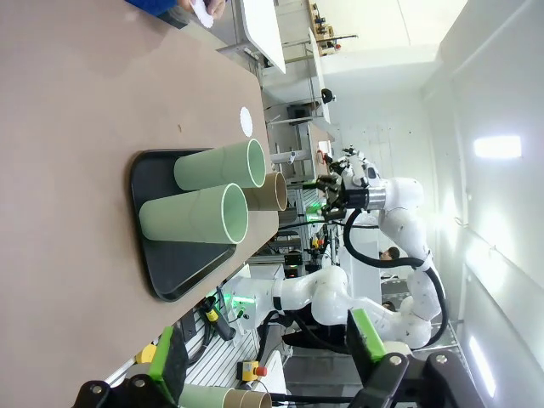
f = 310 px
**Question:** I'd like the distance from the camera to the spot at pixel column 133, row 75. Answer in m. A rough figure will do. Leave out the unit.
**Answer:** 0.5

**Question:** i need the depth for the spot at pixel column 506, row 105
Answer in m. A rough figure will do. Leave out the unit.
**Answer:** 2.4

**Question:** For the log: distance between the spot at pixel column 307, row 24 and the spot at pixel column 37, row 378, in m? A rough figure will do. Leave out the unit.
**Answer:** 4.9

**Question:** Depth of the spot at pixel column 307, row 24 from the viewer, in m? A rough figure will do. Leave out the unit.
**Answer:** 4.0

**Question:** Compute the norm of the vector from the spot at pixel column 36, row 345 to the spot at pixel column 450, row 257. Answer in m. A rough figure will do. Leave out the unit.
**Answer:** 5.0

